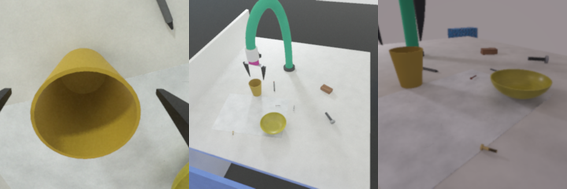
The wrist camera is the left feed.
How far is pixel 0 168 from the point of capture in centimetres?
30.8

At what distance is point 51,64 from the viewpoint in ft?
0.762

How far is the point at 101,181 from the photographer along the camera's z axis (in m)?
0.332

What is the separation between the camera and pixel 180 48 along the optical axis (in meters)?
0.234

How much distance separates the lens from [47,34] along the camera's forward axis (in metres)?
0.215

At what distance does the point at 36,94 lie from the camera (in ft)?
0.460

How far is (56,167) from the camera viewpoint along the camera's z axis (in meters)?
0.310

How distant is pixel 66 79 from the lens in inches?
9.34
